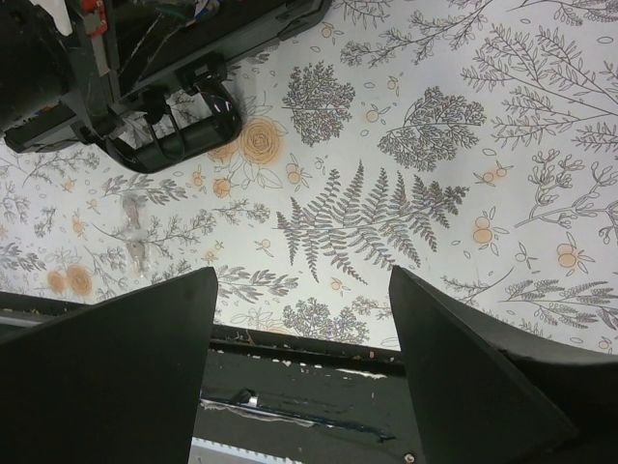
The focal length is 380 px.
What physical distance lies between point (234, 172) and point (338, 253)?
0.12m

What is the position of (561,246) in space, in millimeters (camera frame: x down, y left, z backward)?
(9, -179, -264)

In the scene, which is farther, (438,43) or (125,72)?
(438,43)

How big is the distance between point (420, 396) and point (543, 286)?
0.700 feet

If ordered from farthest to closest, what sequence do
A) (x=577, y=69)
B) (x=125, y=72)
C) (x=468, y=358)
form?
(x=577, y=69) > (x=125, y=72) > (x=468, y=358)

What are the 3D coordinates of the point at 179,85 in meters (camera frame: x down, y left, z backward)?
(-0.123, 0.106, -0.312)

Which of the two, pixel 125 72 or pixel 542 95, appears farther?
pixel 542 95

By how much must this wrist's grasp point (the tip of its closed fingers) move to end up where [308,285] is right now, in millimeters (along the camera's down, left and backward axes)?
(29, -3, -190)

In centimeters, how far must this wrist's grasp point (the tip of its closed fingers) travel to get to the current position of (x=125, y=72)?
15.7

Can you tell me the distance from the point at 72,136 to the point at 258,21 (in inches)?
8.96

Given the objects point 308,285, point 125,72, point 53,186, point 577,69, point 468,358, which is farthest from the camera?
point 53,186

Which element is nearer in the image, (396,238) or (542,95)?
(542,95)

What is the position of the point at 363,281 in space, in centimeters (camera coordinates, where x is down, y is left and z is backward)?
(4.1, -4.8, -32.1)

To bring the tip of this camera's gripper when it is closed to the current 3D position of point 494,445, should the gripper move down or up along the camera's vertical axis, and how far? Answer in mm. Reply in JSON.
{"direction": "down", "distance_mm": 23}

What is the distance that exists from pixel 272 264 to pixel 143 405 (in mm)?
265

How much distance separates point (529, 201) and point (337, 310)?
174mm

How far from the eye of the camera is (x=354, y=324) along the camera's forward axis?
33.3 centimetres

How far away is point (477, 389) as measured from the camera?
2.93 inches

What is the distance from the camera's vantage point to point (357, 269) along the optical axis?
32.0 centimetres

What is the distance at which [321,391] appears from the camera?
0.36 m

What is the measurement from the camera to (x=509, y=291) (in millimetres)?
283

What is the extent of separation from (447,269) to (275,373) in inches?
7.68

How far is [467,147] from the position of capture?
0.27 metres

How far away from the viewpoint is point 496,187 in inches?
10.61

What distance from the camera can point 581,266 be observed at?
26.2 cm

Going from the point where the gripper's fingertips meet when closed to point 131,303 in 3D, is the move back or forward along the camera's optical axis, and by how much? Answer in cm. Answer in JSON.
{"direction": "back", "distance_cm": 5.7}

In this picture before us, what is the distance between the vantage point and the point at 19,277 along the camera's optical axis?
18.95 inches
